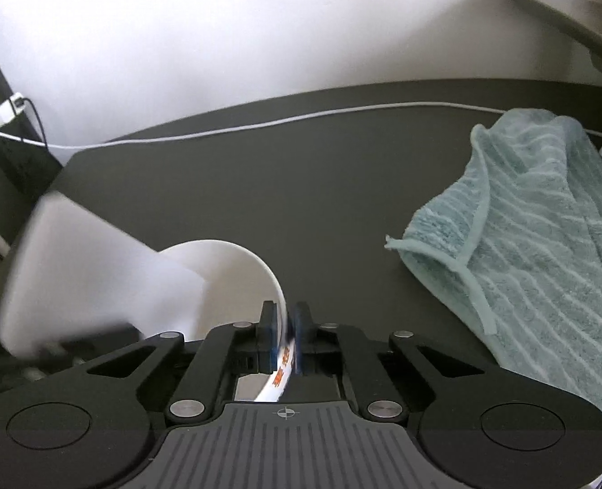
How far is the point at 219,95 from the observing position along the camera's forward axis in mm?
412

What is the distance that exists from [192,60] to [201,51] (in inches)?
0.83

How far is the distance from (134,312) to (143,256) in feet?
0.089

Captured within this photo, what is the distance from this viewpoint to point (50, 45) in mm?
331

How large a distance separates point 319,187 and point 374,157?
0.194 ft

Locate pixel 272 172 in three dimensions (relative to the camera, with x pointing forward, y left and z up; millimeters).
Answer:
(306, 27, 67)

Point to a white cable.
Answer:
(282, 120)

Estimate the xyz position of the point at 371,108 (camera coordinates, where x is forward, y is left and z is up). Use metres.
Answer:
(0.339, -0.078, 0.150)

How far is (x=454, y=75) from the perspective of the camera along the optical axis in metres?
0.349

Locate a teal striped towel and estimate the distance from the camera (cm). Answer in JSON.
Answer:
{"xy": [543, 231], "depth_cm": 18.1}

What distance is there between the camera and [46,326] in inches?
4.06

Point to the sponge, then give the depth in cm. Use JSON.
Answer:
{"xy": [85, 275], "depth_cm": 12.1}

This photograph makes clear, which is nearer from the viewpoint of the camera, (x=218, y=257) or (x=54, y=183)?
(x=218, y=257)

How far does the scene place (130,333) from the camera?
0.137 m

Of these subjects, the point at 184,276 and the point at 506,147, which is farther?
the point at 506,147

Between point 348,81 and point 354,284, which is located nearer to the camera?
point 354,284

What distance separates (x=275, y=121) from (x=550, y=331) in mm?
345

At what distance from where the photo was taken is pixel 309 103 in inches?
14.95

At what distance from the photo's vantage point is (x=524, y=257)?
0.180 metres

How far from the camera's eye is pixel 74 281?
0.116 meters
